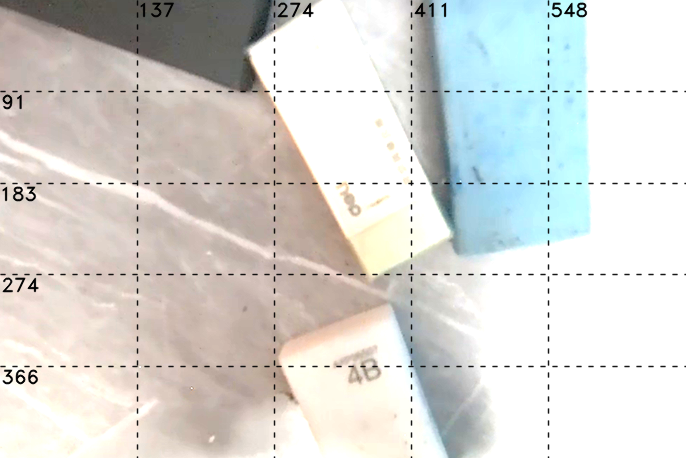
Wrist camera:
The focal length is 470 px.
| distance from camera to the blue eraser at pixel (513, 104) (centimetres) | 8.0 |
